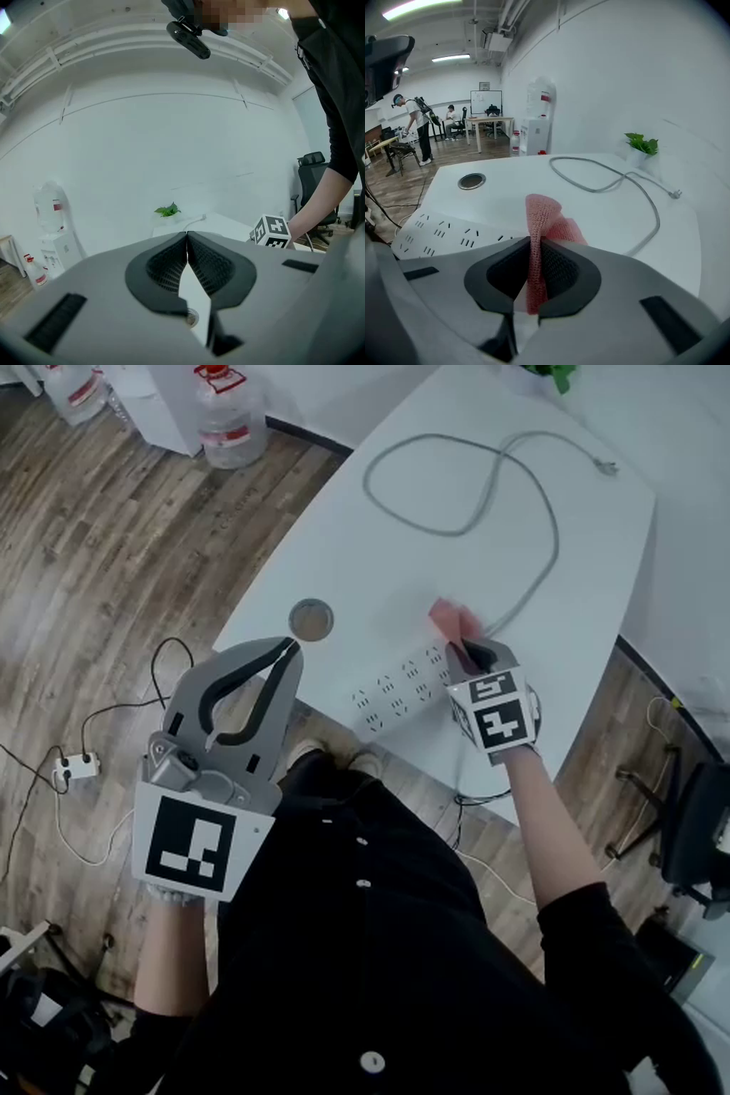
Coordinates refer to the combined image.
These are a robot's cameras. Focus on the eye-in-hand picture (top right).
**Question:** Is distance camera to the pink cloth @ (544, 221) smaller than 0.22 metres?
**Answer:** Yes.

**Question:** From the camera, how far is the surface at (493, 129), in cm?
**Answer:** 336.5 centimetres.

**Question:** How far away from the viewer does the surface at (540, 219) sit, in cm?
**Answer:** 10.9 centimetres.

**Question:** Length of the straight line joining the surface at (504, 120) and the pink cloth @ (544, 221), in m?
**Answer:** 2.901 metres.

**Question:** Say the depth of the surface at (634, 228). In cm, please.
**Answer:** 18.6 centimetres.

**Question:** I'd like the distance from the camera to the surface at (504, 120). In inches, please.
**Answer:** 91.2 inches.

